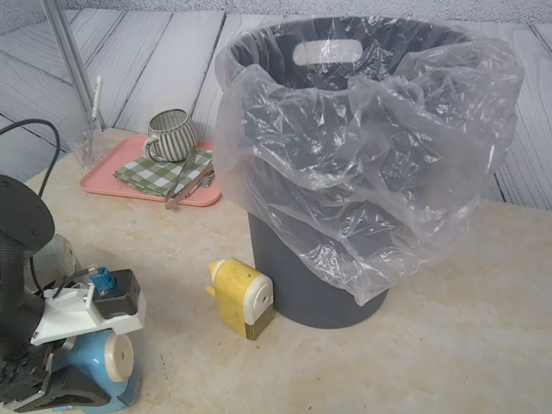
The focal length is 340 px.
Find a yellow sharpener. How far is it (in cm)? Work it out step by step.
Pixel: (242, 287)
Endpoints: (209, 272), (271, 317)
Span in the image = √((271 − 209)² + (317 − 272)²) = 77 px
Real span ≈ 9.2 cm
Depth = focal length × real span / span in the image = 340 × 9.2 / 77 = 40.6 cm
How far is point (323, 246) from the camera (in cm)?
28.1
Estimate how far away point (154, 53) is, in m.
0.734
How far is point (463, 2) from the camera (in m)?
0.483
